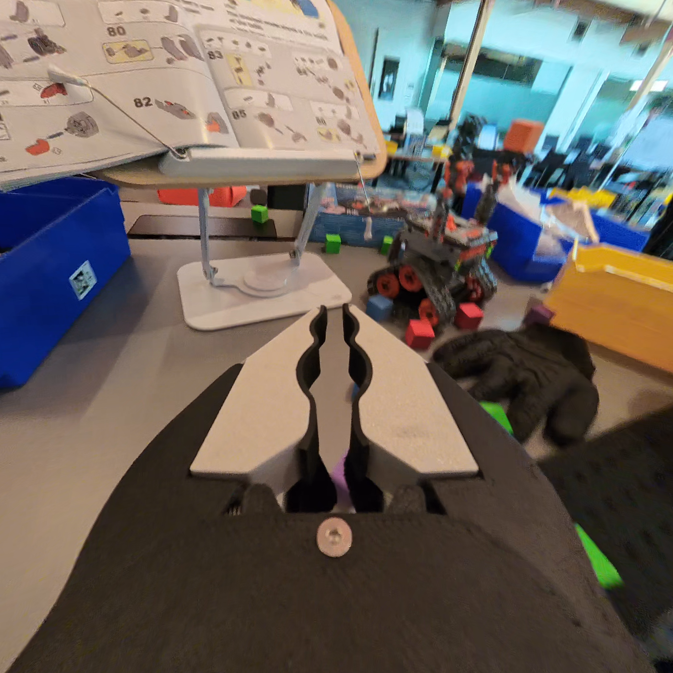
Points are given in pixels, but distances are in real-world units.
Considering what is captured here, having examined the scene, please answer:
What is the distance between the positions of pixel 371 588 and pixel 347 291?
0.406 metres

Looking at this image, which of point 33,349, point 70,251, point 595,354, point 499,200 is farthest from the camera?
point 499,200

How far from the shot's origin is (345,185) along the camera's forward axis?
68.8 cm

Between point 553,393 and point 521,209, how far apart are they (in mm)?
406

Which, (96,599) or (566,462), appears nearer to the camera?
(96,599)

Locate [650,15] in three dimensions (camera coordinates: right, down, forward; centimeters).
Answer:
(486.6, -497.6, 445.2)

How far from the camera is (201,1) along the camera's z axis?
27.4 centimetres

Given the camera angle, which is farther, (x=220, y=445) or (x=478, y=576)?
(x=220, y=445)

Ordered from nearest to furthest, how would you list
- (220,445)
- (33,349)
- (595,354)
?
(220,445) < (33,349) < (595,354)

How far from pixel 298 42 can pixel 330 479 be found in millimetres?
455

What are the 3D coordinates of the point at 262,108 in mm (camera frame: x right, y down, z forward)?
(-72, -224, 281)

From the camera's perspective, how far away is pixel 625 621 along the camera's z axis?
0.160 meters

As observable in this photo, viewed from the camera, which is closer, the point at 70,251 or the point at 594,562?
the point at 594,562

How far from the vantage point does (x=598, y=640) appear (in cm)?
4.1

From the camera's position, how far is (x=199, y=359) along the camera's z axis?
30.4 centimetres

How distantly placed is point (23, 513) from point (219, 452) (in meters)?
0.232

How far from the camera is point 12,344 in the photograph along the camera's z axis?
23.8 centimetres

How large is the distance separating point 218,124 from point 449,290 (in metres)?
0.320

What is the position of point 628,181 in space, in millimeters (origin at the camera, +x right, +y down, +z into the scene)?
(2452, -1301, 2406)

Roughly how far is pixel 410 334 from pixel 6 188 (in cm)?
37.3

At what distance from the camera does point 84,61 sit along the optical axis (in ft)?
0.718

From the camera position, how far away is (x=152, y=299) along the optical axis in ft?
1.214

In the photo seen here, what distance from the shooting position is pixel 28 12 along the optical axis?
0.209 metres
